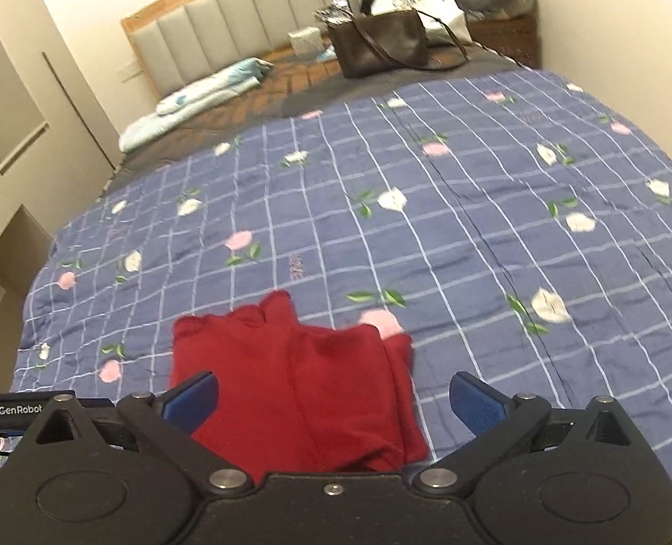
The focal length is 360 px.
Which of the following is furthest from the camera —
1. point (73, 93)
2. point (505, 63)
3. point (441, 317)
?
point (73, 93)

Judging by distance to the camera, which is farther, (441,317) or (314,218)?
(314,218)

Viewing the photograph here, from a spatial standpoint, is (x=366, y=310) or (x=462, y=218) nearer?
(x=366, y=310)

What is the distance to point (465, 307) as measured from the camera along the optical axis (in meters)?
0.405

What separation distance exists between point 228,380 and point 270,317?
9.9cm

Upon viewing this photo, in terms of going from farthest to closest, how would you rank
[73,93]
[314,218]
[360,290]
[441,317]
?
1. [73,93]
2. [314,218]
3. [360,290]
4. [441,317]

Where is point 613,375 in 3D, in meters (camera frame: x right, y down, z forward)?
(0.303, 0.108, 0.291)

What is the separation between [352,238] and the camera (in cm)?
53.8

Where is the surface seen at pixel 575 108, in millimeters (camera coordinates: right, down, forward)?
(542, -382, 619)

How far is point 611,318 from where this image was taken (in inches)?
13.12

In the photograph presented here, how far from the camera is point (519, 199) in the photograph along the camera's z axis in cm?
49.4

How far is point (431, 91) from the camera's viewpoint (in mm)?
787

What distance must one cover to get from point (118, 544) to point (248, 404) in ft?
1.151

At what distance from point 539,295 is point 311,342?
11.09 inches

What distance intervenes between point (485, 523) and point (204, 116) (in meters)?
1.457

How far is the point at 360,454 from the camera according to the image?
26.8 cm

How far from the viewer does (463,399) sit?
4.44 inches

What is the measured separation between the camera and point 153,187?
82.3 cm

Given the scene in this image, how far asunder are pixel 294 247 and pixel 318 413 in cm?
29.7

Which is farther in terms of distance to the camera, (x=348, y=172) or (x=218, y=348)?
(x=348, y=172)

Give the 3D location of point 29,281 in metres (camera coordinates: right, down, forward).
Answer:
(-1.574, 0.023, 1.336)

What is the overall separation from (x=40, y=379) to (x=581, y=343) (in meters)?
0.918

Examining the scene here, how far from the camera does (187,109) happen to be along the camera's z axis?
126.0cm
